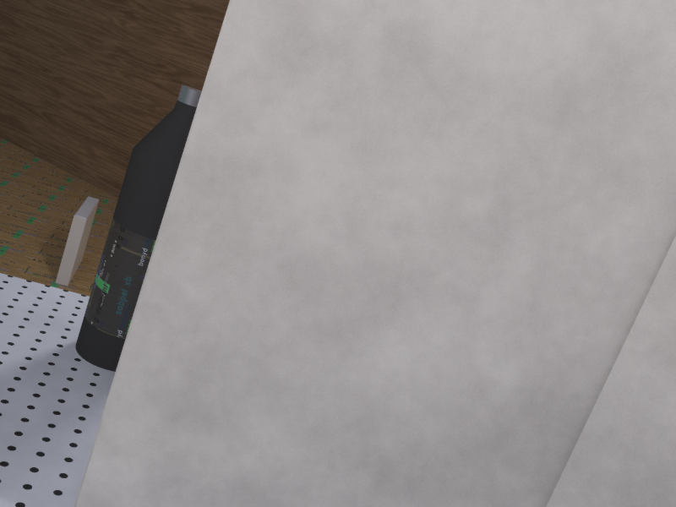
- depth reading for the surface at (587, 287): 44.4 centimeters
- further back: the surface at (77, 459) or the surface at (634, 363): The surface at (77, 459)
- 3D dist the surface at (299, 354) to the surface at (657, 0): 30.4 centimeters
- the surface at (481, 404) camera range: 46.7 centimeters
- the surface at (587, 287) to the surface at (634, 363) straight line: 5.3 centimeters
- camera-nearest of the surface at (657, 0) and the surface at (299, 354): The surface at (657, 0)
